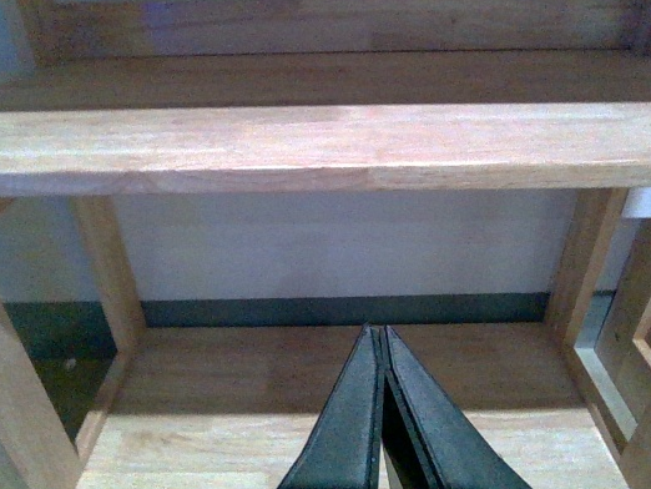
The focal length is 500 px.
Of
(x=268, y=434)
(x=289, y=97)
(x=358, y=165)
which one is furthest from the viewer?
(x=268, y=434)

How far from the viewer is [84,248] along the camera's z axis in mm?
636

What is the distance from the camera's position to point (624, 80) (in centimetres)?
42.6

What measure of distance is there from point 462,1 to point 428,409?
1.704ft

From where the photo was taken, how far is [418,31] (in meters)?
0.513

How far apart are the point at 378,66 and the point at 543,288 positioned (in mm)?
459

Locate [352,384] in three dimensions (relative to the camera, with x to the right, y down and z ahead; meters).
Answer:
(0.004, 0.023, 0.080)

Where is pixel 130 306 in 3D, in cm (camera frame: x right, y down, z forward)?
(-28.5, 9.0, 73.0)

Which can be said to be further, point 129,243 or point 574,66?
point 129,243

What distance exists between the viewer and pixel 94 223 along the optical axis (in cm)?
62.6

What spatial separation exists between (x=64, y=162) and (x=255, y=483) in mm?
435

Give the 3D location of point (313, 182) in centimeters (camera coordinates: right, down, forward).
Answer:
(-0.7, -3.6, 29.3)

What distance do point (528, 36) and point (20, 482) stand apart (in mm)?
676

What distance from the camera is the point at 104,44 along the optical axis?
0.524 meters

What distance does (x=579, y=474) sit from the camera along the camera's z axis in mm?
575

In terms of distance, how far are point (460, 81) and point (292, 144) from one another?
0.197 m

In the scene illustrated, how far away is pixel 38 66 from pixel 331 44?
302 millimetres

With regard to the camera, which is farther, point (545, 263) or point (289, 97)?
point (545, 263)

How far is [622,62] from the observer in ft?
1.558

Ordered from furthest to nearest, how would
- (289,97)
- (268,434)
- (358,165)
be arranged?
(268,434)
(289,97)
(358,165)

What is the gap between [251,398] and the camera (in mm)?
674

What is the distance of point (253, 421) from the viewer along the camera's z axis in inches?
25.45

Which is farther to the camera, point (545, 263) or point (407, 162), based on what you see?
point (545, 263)
